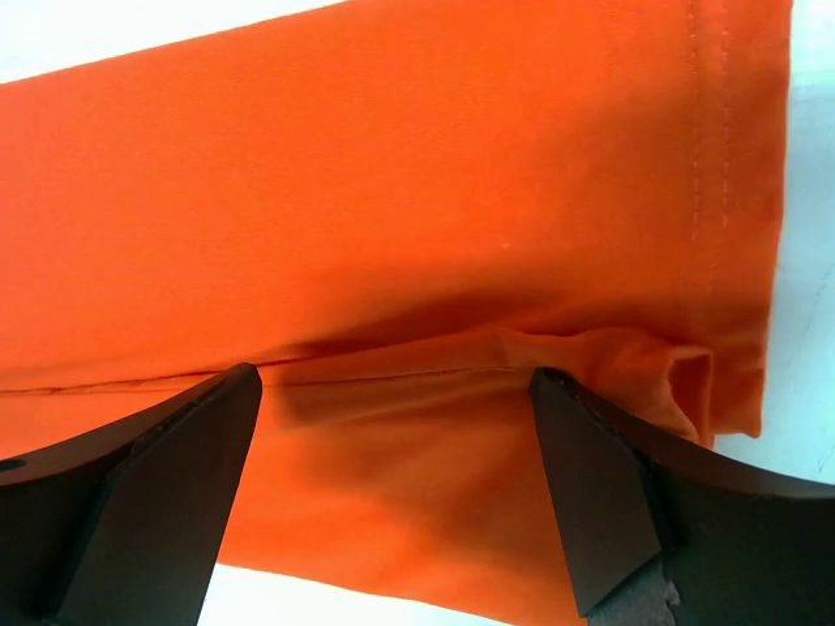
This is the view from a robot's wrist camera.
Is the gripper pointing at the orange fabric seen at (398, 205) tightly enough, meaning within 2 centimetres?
no
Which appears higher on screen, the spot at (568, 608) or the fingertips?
the fingertips
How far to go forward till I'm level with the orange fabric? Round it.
approximately 3 centimetres
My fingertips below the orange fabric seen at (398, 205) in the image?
yes
